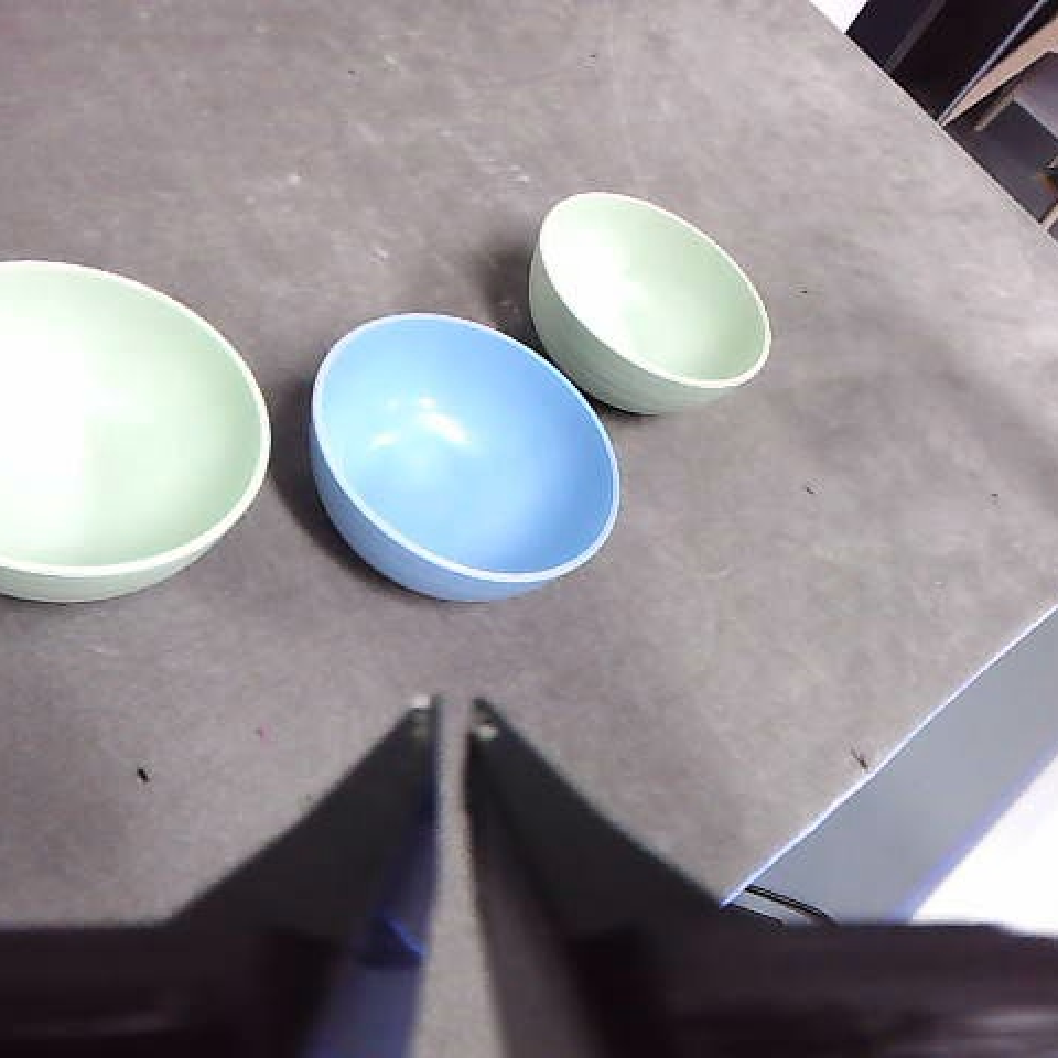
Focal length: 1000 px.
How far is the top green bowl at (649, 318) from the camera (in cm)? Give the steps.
Real span ~ 13.6 cm
Edges: (547, 214), (726, 394)
Span in the image = sqrt((726 - 547)**2 + (394 - 214)**2) = 254 px
Depth = focal length * real span / span in the image = 1000 * 13.6 / 254 = 53.5 cm
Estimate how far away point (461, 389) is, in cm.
45.8
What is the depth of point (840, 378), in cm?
64.5
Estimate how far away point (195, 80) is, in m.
0.56
